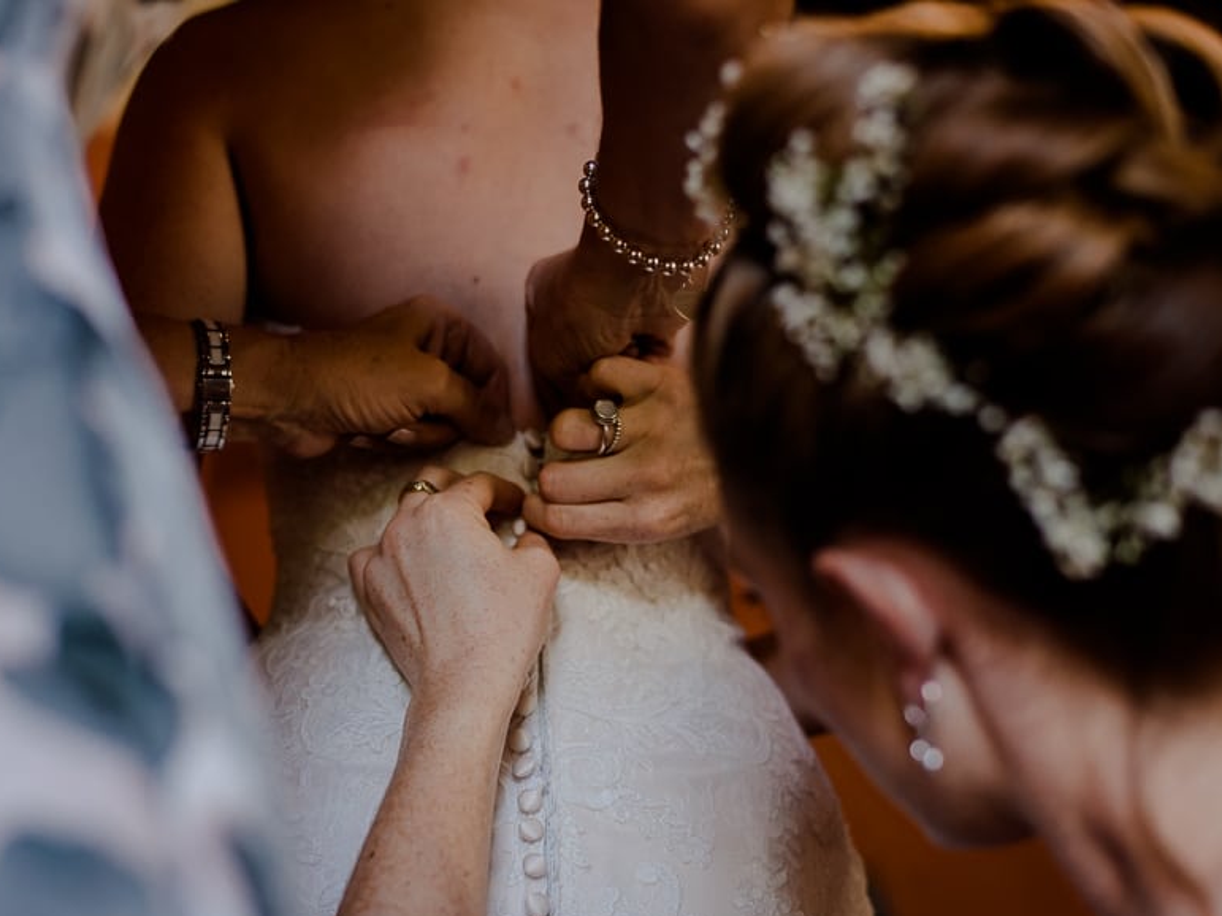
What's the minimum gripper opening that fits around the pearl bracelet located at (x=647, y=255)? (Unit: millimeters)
~62 mm.
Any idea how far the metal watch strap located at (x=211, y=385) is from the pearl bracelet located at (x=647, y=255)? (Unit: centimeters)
~20.1 cm.
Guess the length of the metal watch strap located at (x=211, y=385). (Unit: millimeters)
~58 mm.
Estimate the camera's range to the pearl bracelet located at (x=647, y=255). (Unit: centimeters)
~92.0 cm.
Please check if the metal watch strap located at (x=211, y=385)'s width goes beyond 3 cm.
No.
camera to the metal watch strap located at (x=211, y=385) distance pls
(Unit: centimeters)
~94.3 cm.
